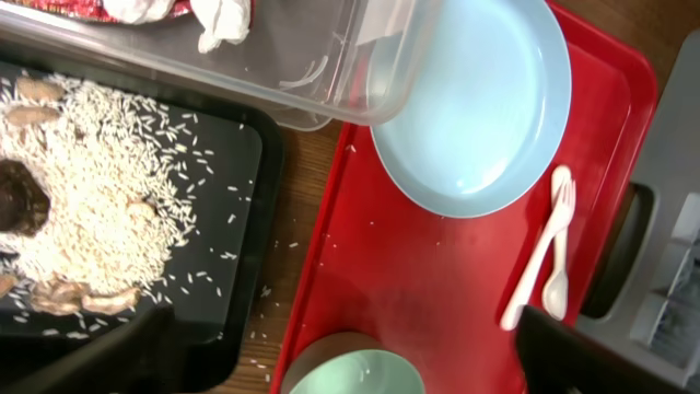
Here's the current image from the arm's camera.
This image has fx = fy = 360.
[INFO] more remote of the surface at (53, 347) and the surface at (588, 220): The surface at (588, 220)
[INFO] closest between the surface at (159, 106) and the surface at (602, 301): The surface at (159, 106)
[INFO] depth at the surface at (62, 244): 21.8 cm
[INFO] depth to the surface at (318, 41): 24.2 cm
